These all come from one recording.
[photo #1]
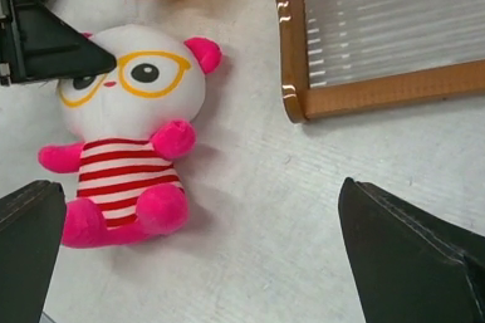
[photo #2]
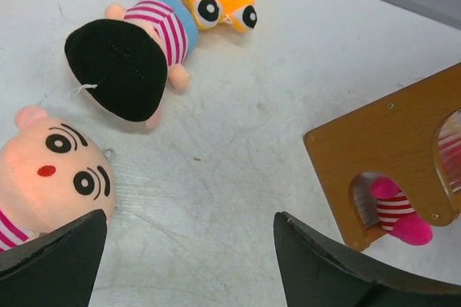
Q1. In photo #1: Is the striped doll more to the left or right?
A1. left

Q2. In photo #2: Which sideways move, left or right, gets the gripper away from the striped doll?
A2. left

